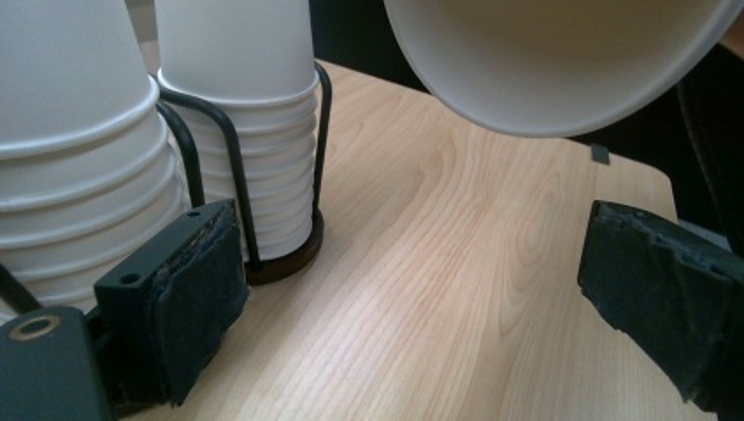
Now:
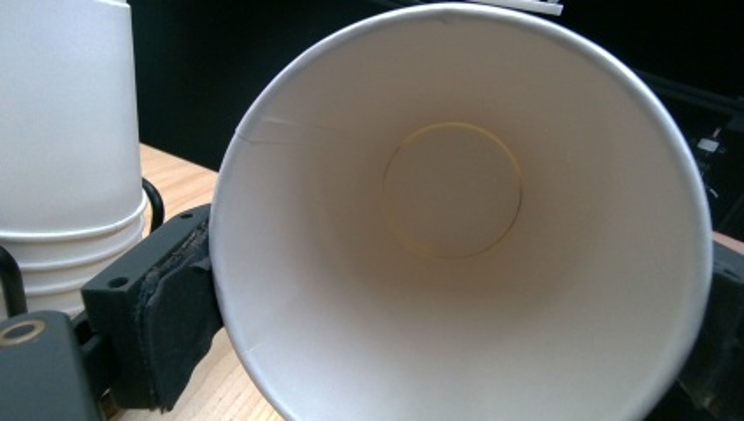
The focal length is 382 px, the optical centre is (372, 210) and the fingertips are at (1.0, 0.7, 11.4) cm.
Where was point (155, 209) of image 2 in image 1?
[324, 89]
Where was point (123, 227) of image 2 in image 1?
[300, 100]
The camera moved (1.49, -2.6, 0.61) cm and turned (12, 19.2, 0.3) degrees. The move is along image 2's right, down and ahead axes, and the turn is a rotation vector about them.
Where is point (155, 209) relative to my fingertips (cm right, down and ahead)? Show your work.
Same point in image 1: (324, 89)
Lens distortion: small
Corrected for the turn = (324, 89) rotated by (-12, -19.2, -0.3) degrees = (187, 166)
Disparity in y = 166 − 209 = -43 px
Pixels from centre = 166 − 210 = -44 px
Depth = (focal length × move down − pixels from centre × move ahead) / disparity = (382 × (-2.6) − (-44) × 0.61) / (-43) = (-993.2 − (-26.84)) / (-43) = -966.36 / (-43) = 22.5 cm
Right of the camera = (x − centre x) × depth / focal length = (155 − 372) × 22.5 / 382 = -12.8 cm
Down from the camera = (y − centre y) × depth / focal length = (209 − 210) × 22.5 / 382 = -0.1 cm
From the fingertips = (right, down, depth) − fingertips = (-12.8, -0.1, 22.5) − (1.0, 0.7, 11.4) = (-13.8, -0.8, 11.1) cm
Between the fingers? no
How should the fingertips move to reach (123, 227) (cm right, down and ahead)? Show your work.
Same point in image 1: (300, 100)
Lens distortion: small
Corrected for the turn = (300, 100) rotated by (-12, -19.2, -0.3) degrees = (158, 176)
Disparity in y = 176 − 227 = -51 px
Pixels from centre = 176 − 210 = -34 px
Depth = (focal length × move down − pixels from centre × move ahead) / disparity = (382 × (-2.6) − (-34) × 0.61) / (-51) = (-993.2 − (-20.74)) / (-51) = -972.46 / (-51) = 19.1 cm
Right of the camera = (x − centre x) × depth / focal length = (123 − 372) × 19.1 / 382 = -12.5 cm
Down from the camera = (y − centre y) × depth / focal length = (227 − 210) × 19.1 / 382 = 0.9 cm
From the fingertips = (right, down, depth) − fingertips = (-12.5, 0.9, 19.1) − (1.0, 0.7, 11.4) = (-13.5, 0.2, 7.7) cm
Between the fingers? no
